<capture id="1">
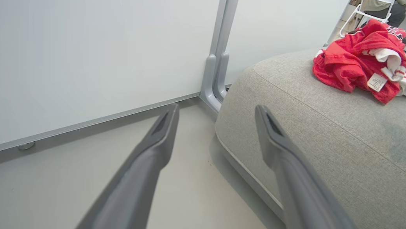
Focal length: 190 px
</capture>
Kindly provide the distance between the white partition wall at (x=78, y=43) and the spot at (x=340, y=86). about 548mm
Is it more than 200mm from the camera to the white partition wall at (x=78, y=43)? yes
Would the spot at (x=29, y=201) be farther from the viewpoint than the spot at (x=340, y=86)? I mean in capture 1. yes
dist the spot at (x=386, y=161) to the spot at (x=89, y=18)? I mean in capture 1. about 592mm
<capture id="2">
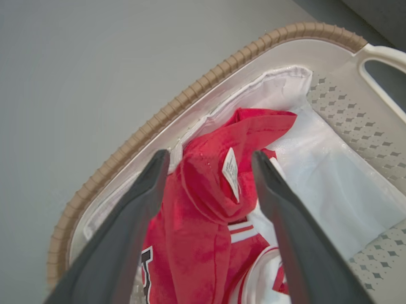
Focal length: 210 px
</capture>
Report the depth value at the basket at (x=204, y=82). about 142mm
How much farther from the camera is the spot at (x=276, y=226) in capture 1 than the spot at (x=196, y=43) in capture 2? 182mm
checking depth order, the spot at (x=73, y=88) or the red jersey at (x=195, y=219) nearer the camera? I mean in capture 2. the red jersey at (x=195, y=219)
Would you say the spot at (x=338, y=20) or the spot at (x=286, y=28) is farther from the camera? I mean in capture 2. the spot at (x=338, y=20)
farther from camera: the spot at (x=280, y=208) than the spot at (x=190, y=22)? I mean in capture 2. no
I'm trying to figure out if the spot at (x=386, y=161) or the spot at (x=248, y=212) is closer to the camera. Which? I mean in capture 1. the spot at (x=386, y=161)
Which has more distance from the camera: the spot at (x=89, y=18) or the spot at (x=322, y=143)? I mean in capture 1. the spot at (x=89, y=18)
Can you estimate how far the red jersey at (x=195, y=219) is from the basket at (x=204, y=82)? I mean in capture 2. about 100mm
